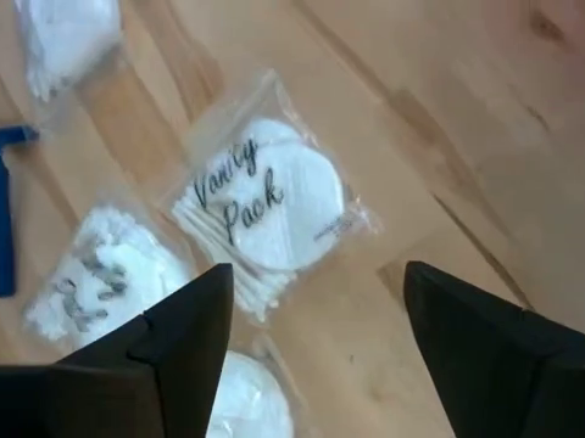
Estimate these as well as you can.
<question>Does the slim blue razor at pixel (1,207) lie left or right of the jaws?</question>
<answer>left</answer>
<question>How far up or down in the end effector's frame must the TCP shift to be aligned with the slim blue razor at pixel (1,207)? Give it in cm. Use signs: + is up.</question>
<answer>-3.0</answer>
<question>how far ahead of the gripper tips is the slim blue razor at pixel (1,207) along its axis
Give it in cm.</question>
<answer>14.9</answer>
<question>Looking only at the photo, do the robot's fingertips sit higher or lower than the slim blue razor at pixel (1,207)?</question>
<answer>lower</answer>
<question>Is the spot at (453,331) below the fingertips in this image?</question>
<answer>yes</answer>
